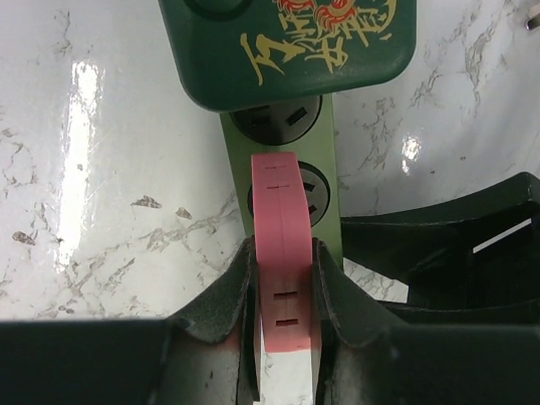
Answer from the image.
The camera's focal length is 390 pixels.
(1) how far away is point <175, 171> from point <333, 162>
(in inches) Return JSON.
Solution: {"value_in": 3.5}
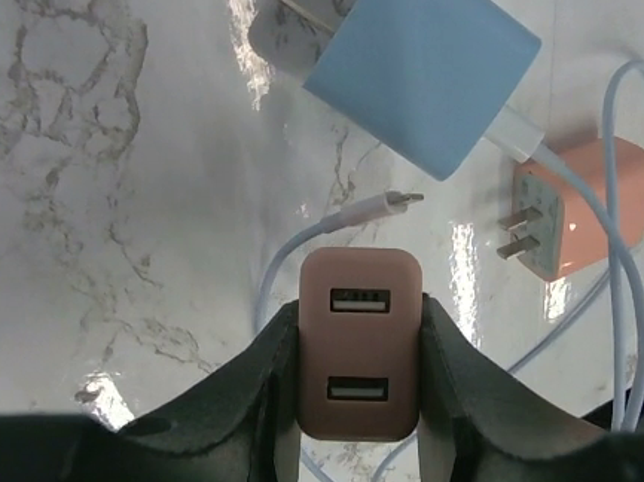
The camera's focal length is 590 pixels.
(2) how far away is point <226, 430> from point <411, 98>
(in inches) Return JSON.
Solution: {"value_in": 3.5}
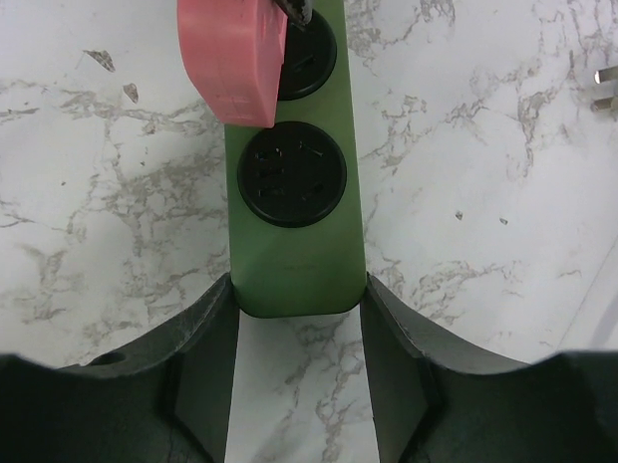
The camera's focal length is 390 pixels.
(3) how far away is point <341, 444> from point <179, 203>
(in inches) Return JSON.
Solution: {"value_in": 4.6}
